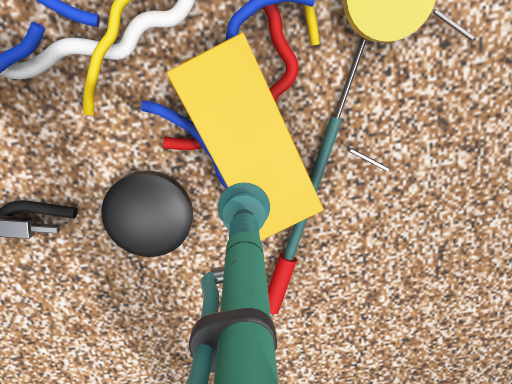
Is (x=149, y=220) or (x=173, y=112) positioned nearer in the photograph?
(x=173, y=112)

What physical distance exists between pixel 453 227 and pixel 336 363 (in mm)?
294

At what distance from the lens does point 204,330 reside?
11.4cm

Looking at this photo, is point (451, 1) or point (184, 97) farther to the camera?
point (451, 1)

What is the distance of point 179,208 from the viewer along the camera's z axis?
500mm

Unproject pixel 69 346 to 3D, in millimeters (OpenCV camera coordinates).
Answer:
(-301, 250, 596)

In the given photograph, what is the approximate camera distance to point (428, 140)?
508mm

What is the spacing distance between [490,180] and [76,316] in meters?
0.66

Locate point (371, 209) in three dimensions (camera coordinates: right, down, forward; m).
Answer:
(0.168, 0.025, 0.537)

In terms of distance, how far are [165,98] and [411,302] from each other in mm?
485

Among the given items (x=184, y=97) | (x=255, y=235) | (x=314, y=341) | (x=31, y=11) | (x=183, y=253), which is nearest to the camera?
(x=255, y=235)

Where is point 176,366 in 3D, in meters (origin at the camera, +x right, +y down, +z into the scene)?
(-0.132, 0.291, 0.614)

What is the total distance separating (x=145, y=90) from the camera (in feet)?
1.56

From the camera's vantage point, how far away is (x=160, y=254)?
52.8cm

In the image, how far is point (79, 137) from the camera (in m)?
0.49

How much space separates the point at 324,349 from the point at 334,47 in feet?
1.54

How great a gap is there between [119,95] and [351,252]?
396 millimetres

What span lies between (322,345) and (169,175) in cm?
37.3

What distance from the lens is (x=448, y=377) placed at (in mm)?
639

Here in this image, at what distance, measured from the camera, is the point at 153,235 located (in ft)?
1.68

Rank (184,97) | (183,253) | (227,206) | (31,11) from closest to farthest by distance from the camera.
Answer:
(227,206) < (184,97) < (31,11) < (183,253)

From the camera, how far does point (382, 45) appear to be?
46.8cm
